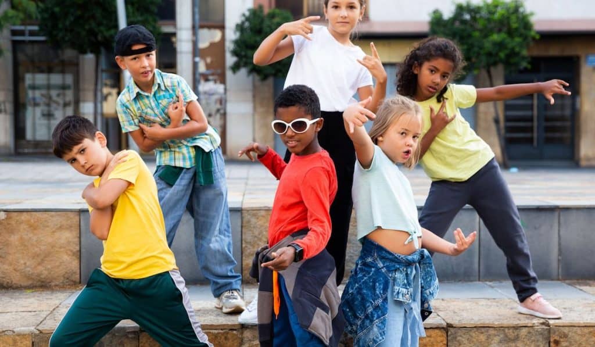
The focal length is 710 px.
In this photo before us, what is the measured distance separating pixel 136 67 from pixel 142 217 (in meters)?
0.82

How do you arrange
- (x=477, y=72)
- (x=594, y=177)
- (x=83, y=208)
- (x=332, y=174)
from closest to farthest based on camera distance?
(x=332, y=174), (x=83, y=208), (x=594, y=177), (x=477, y=72)

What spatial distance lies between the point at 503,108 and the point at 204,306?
53.3ft

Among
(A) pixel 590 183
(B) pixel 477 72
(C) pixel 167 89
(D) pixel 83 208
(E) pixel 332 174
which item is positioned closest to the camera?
(E) pixel 332 174

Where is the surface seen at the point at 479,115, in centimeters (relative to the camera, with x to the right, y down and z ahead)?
(482, -154, 1889)

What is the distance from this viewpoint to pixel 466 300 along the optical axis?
4.43 meters

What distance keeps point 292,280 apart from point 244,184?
5052 mm

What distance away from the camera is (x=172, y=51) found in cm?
1880

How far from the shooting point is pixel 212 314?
13.0 feet

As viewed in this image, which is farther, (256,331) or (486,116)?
(486,116)

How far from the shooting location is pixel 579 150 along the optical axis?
19.0 metres

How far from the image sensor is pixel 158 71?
12.6 ft

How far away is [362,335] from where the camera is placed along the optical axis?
328 cm

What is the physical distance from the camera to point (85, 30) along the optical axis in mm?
16828

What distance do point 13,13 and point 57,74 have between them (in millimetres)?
3384

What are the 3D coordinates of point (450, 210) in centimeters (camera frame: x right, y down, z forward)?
(85, 21, 397)

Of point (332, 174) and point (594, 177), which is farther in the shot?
point (594, 177)

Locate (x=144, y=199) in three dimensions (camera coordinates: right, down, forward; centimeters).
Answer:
(-70, 12, 329)

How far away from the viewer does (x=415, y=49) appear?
385 cm

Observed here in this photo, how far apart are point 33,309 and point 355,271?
1991 millimetres

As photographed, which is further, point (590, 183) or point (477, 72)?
point (477, 72)

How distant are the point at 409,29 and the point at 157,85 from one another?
15605mm

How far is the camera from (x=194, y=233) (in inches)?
161
